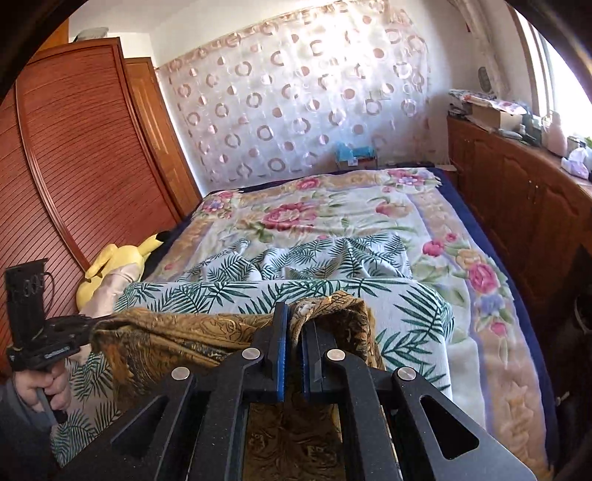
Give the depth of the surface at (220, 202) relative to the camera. ~51.4 in
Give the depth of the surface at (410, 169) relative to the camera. ~43.9 in
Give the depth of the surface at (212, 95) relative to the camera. ~62.8 in
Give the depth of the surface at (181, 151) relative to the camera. ~73.4 in
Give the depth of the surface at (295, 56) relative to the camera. ~51.8 in
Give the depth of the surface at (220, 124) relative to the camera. ~70.1 in
